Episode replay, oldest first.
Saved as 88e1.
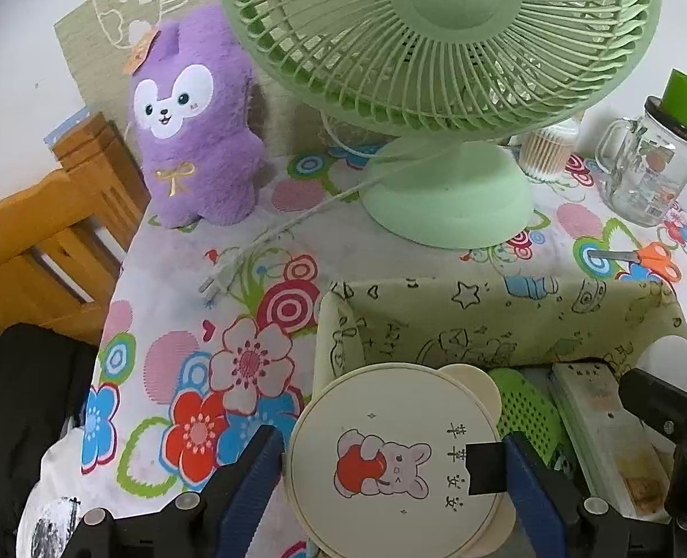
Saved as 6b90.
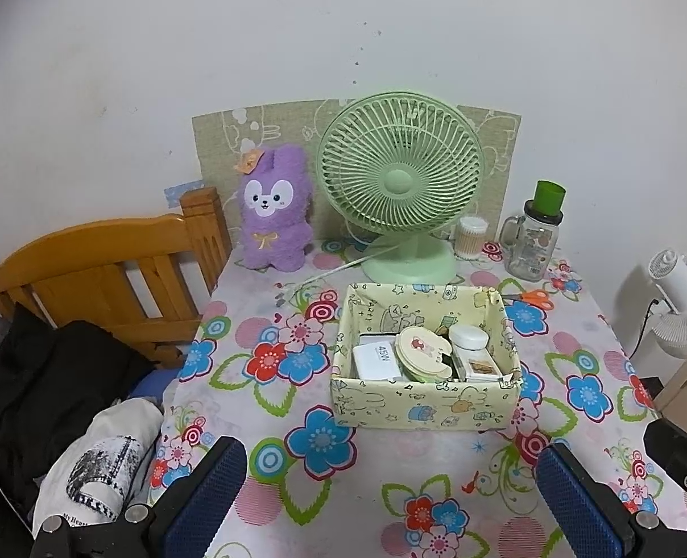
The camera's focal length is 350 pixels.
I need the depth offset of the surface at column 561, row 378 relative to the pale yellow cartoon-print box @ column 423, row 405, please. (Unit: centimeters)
~8.3 cm

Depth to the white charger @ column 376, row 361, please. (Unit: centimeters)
~38.2 cm

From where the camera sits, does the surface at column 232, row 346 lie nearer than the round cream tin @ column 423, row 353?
no

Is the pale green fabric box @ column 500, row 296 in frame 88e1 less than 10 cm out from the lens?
no

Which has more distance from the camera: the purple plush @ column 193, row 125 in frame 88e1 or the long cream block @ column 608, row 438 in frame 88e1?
the purple plush

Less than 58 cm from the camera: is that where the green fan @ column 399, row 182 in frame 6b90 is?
yes

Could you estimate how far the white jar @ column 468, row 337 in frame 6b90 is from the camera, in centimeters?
~41.1 cm

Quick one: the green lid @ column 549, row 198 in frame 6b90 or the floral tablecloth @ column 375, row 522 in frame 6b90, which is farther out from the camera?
the green lid

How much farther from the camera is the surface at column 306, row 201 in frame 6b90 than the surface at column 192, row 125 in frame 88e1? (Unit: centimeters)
34.0 cm

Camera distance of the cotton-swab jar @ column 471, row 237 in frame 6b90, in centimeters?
~62.0 cm

